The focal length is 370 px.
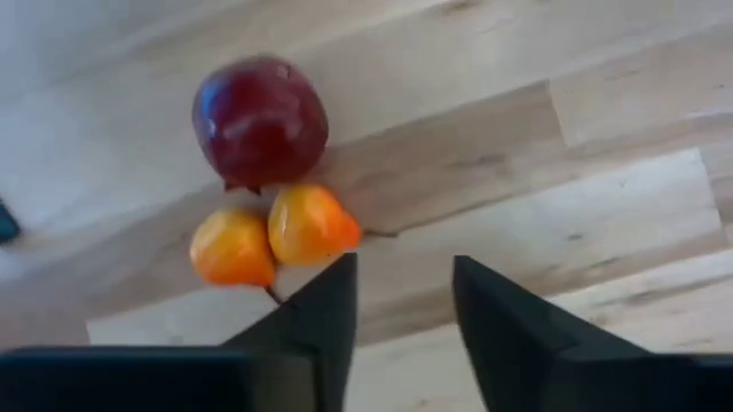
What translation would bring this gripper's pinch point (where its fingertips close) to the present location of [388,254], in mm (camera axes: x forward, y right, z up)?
(52, -2, -1)

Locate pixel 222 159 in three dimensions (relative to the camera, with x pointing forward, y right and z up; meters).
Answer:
(0.125, -0.050, 0.017)

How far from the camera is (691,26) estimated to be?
14.9 centimetres

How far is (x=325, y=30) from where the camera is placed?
0.16 m

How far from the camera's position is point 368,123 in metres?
0.16

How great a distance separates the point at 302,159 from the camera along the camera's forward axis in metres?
0.14

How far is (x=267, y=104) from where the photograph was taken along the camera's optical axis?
0.12m

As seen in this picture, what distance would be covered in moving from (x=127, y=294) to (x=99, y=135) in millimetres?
75

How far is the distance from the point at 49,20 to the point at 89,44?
22 millimetres

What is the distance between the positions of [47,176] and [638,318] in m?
0.27

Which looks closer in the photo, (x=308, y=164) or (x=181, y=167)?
(x=308, y=164)

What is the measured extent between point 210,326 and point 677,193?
0.689ft

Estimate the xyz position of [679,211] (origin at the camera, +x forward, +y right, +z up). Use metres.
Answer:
(0.152, 0.129, -0.001)

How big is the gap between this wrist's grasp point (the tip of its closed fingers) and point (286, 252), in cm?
5.2

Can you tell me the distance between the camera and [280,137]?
128 mm

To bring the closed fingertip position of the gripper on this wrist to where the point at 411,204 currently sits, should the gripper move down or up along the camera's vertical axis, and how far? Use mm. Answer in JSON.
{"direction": "up", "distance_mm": 21}

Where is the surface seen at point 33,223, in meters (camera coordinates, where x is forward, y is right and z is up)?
(0.173, -0.159, -0.007)

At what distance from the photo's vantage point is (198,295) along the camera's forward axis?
16.9 centimetres

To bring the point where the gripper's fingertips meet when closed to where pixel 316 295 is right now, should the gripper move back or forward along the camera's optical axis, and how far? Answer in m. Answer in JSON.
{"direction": "back", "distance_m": 0.033}

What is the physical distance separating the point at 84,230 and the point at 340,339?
159mm

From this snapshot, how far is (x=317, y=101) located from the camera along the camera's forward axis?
14.1 centimetres

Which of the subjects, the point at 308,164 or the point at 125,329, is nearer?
the point at 308,164

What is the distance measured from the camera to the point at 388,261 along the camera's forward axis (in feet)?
0.53

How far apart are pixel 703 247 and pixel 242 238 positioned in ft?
0.62
